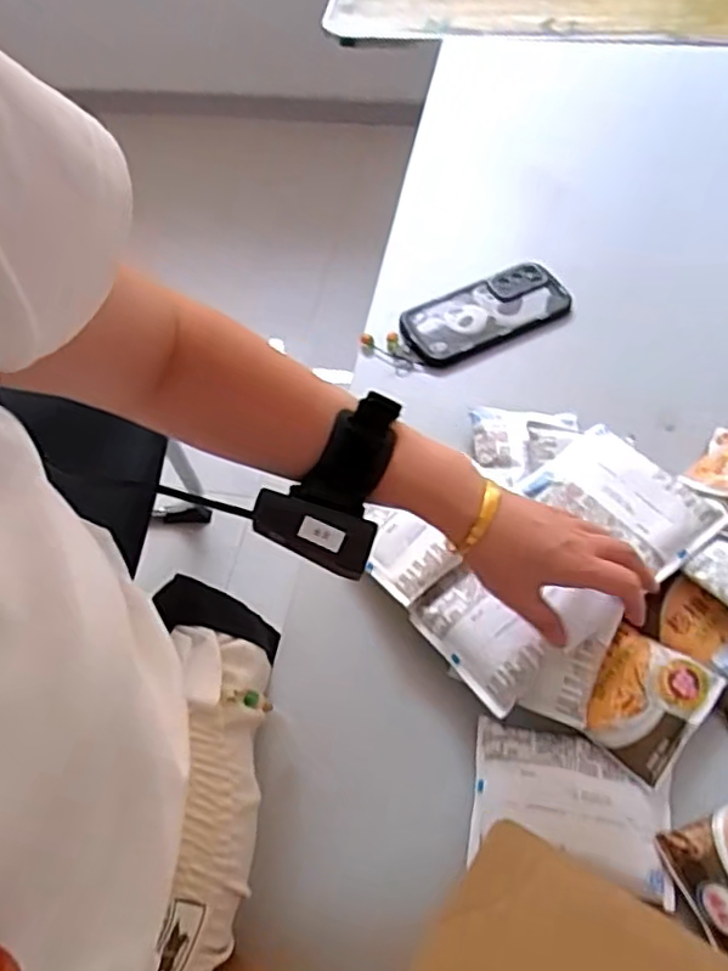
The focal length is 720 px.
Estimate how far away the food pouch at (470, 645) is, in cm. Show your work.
Endpoints: (436, 590), (527, 689)
Actual span: about 9.6 cm
Span in the image = sqrt((527 - 436)^2 + (689 - 590)^2) = 134 px
Distance from the camera = focal length * actual span / span in the image = 720 * 9.6 / 134 = 51.6 cm
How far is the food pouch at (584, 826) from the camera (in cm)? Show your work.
Endpoints: (474, 778), (669, 825)
Actual span: about 13.1 cm
Span in the image = sqrt((669 - 474)^2 + (825 - 778)^2) = 201 px
Distance from the camera = focal length * actual span / span in the image = 720 * 13.1 / 201 = 46.9 cm
